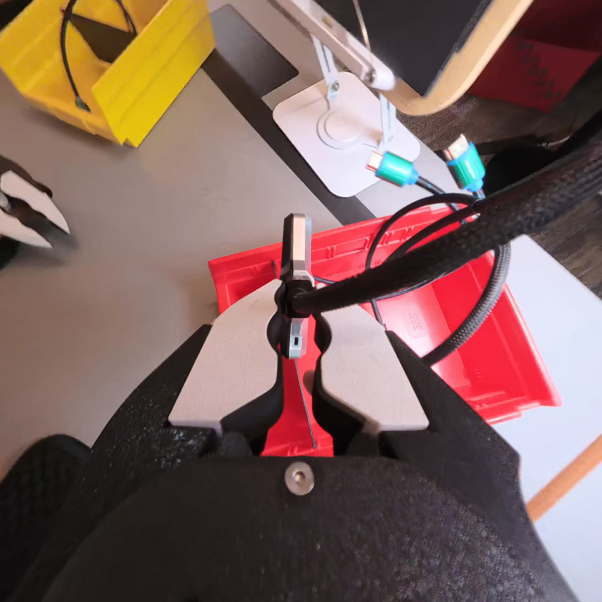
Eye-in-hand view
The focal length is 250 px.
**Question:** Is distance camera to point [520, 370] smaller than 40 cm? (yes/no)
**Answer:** Yes

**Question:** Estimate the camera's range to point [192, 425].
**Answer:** Roughly 6.2 cm

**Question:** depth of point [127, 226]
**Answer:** Roughly 40.7 cm

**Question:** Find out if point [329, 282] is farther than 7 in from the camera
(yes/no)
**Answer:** Yes

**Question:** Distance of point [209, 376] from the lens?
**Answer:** Roughly 7.4 cm

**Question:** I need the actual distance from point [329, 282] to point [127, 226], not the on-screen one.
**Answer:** Roughly 34.0 cm

